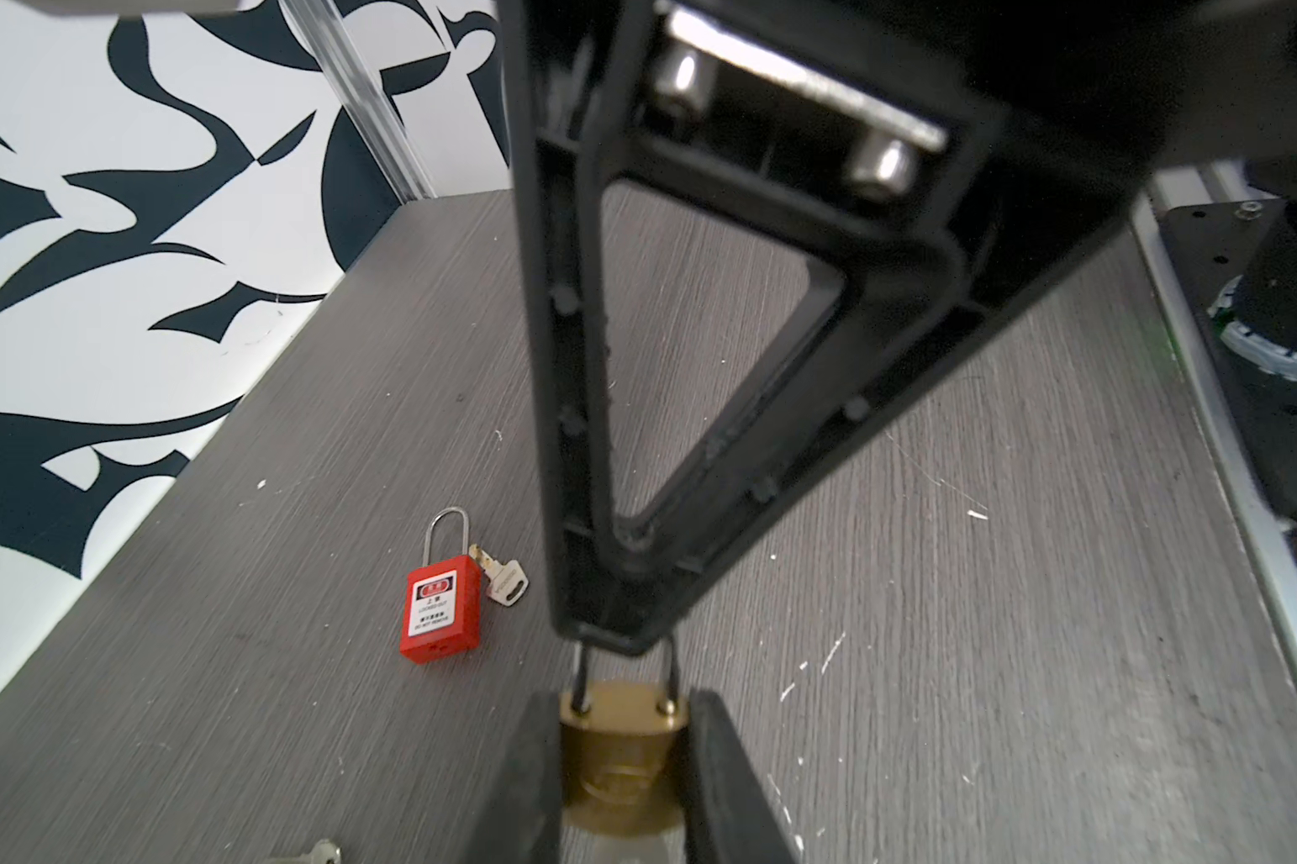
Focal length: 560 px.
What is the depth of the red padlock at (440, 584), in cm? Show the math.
True size ≈ 4.4 cm
Edges: (408, 583), (480, 587)
Apparent size = √((480 - 408)² + (587 - 583)²) = 72 px
Distance = focal length × true size / apparent size = 560 × 4.4 / 72 = 34.2 cm
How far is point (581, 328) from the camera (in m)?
0.07
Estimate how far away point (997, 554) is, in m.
0.27
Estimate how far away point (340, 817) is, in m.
0.28
